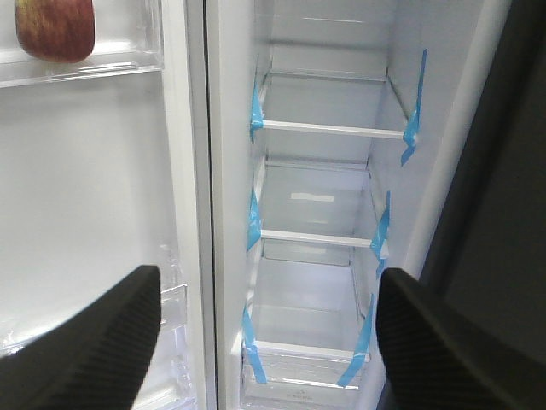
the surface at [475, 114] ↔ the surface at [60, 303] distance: 60.6 cm
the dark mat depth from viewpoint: not in view
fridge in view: yes
